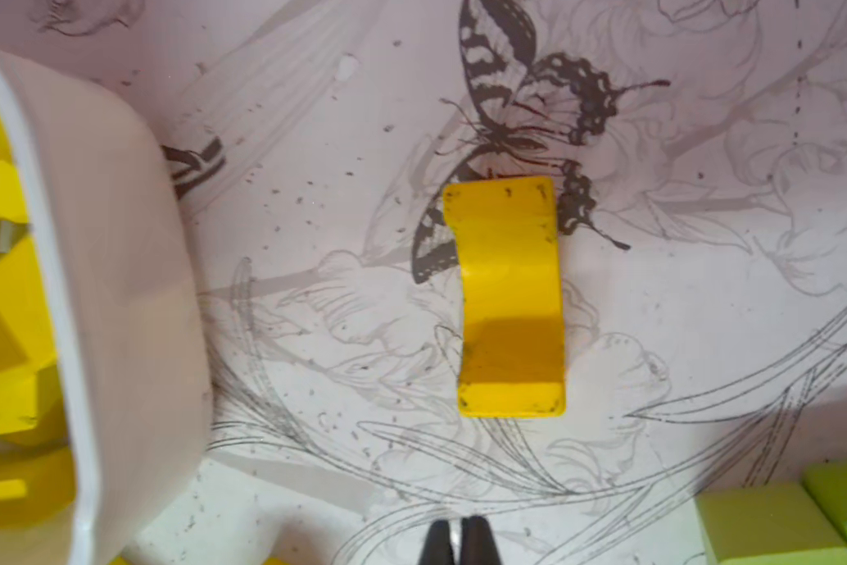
Put a dot at the midpoint of the yellow arch block @ 499,214 and the yellow slab @ 2,490: is the yellow slab @ 2,490 to the dot's left or right?
Options: left | right
left
Reading this image like a line of Arabic text, which would you reach first, the yellow slab @ 2,490 or the yellow arch block @ 499,214?
Options: the yellow slab | the yellow arch block
the yellow arch block
